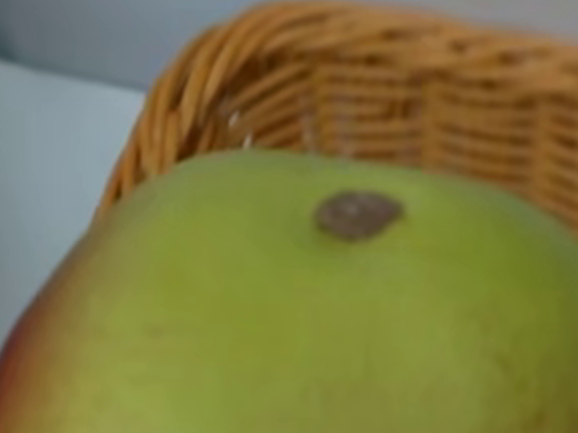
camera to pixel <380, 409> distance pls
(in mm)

90

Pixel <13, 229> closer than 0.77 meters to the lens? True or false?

True

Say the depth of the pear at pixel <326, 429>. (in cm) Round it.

9

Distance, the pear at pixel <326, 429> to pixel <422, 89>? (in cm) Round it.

19

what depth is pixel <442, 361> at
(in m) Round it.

0.09

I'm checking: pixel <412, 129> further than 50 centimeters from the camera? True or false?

False

